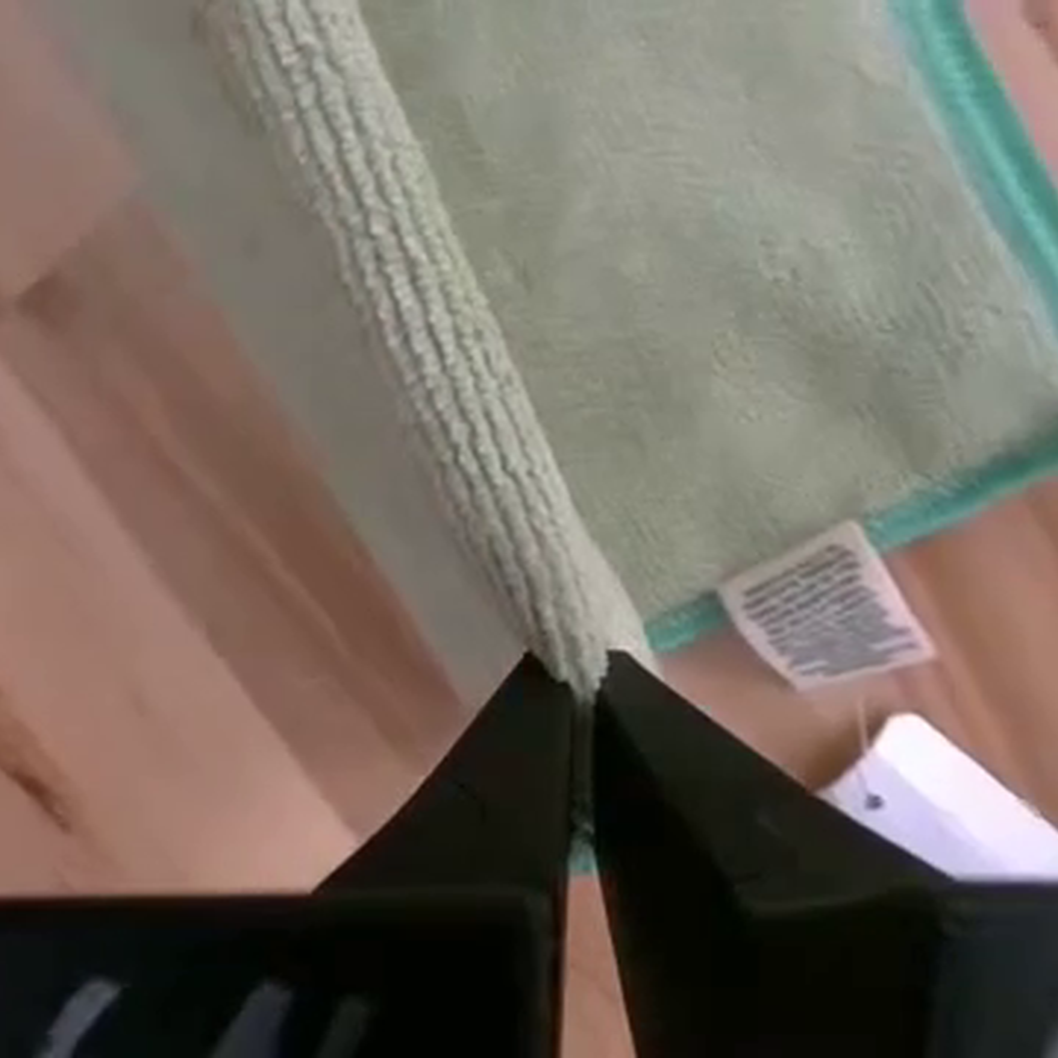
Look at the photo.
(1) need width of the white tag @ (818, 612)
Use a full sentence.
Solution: To fit around the white tag @ (818, 612), the fingers should spread 26 mm.
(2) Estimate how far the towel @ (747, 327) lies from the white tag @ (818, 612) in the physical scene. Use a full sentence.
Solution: Going straight from the white tag @ (818, 612) to the towel @ (747, 327) covers 51 mm.
